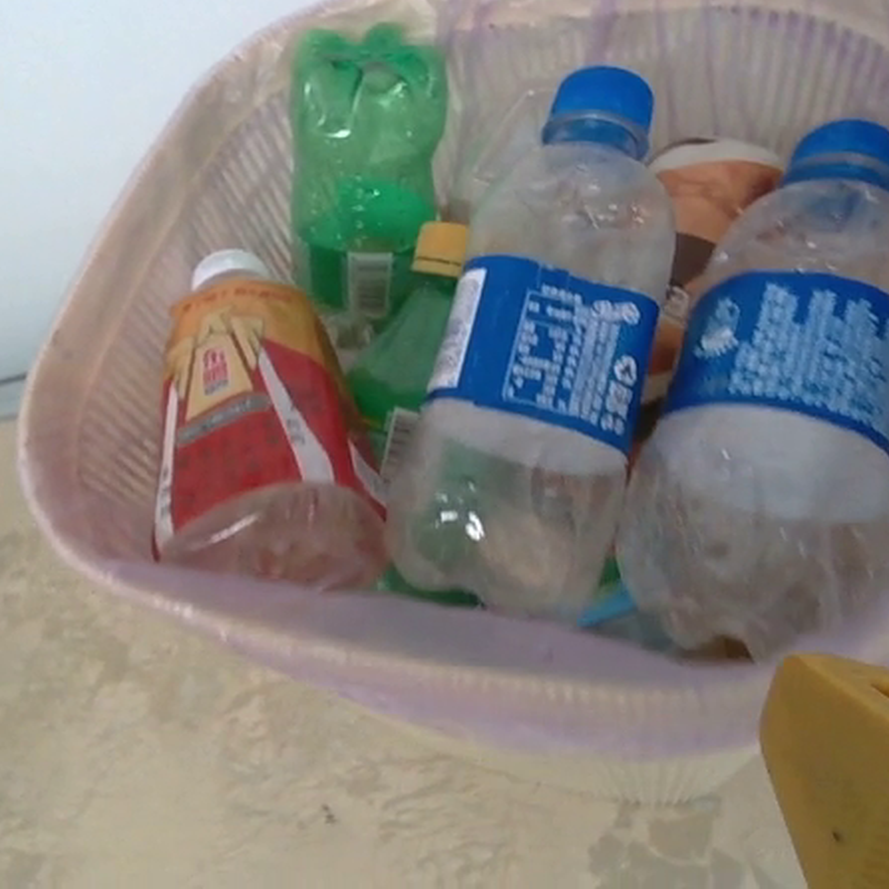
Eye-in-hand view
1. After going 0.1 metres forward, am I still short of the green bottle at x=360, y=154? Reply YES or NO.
YES
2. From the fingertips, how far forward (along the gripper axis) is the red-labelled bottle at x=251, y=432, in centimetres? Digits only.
10.9
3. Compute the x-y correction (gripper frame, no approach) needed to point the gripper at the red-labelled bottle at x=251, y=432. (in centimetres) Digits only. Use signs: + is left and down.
(3.1, 2.4)
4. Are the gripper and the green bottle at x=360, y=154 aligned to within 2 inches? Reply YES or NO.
YES
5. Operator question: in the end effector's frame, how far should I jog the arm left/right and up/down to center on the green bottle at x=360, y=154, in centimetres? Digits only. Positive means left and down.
(0.5, -2.6)
